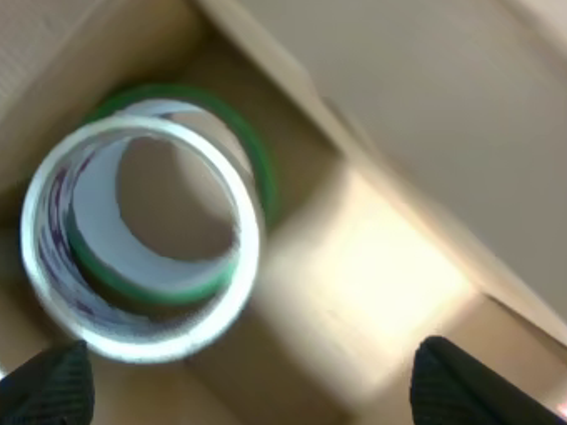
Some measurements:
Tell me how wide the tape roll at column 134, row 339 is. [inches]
3.6 inches
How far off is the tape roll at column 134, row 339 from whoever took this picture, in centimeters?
20.2 centimeters
